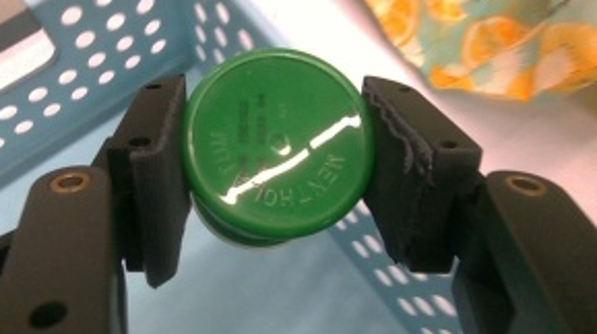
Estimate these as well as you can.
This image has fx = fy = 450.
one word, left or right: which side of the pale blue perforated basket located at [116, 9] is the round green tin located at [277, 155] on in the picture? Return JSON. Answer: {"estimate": "right"}
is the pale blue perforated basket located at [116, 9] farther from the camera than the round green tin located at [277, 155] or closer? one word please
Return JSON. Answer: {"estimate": "farther"}
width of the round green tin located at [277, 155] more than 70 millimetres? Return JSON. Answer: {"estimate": false}
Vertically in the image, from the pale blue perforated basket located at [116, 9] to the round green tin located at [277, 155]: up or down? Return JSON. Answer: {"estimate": "down"}
